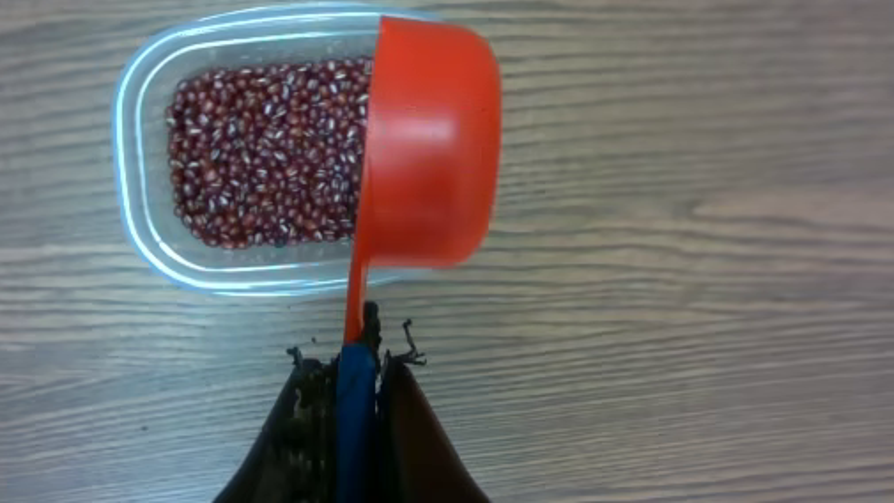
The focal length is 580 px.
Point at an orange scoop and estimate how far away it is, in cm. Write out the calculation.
Position in the image: (432, 151)
Edges: (362, 179), (492, 193)
Apparent size = sqrt((492 - 362)**2 + (193 - 179)**2) = 131 px
Real size ~ 2.9 cm
Depth = focal length * real size / apparent size = 580 * 2.9 / 131 = 12.8 cm
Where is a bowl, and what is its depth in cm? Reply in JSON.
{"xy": [307, 32], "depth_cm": 24.9}
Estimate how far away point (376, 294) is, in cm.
32.0
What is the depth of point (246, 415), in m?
0.32
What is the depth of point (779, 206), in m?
0.34
